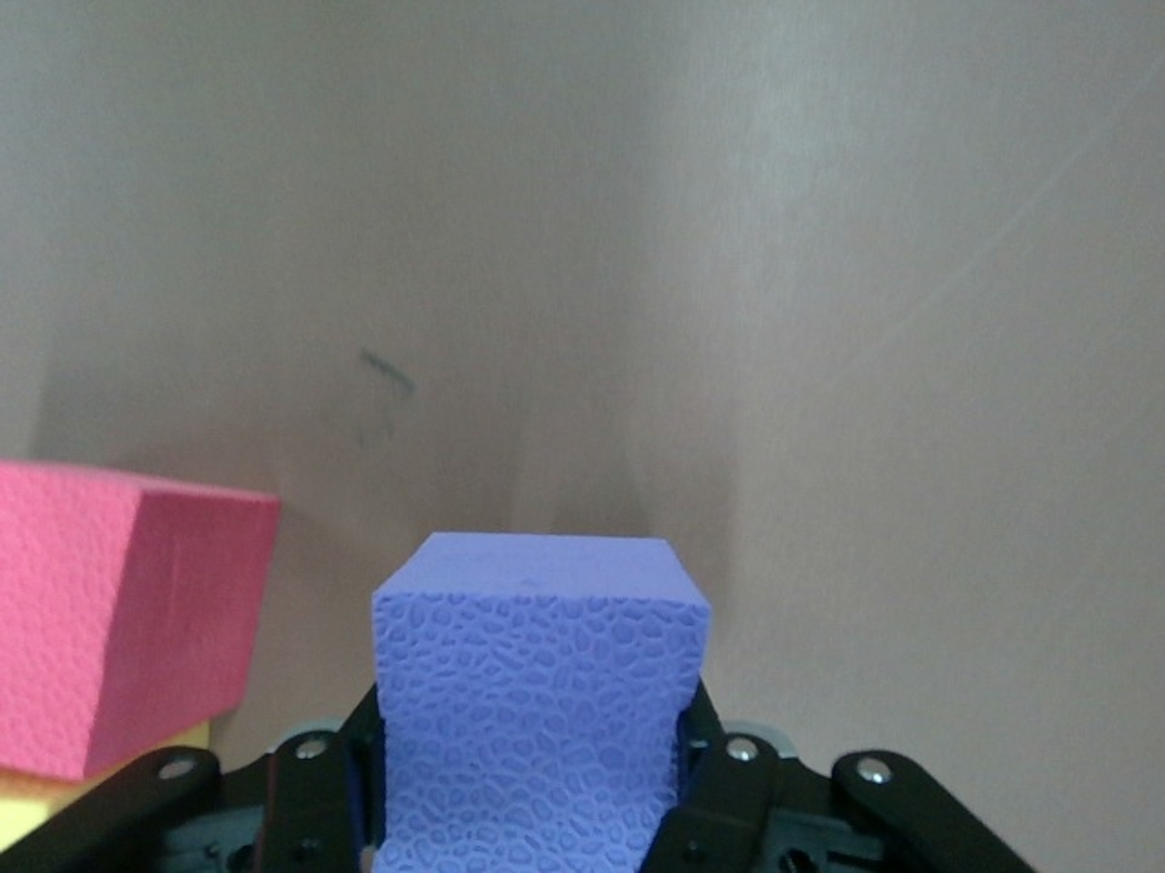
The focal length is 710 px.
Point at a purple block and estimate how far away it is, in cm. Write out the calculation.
Pixel: (539, 659)
Edge pixels: (379, 702), (687, 702)
Span in the image = 687 − 379 = 308 px
True span ≈ 5.5 cm
Depth = focal length × true span / span in the image = 710 × 5.5 / 308 = 12.7 cm
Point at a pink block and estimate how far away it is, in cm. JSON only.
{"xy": [131, 573], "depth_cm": 14.8}
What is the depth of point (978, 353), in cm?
20.1
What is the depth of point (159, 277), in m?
0.213
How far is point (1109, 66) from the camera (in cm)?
20.8
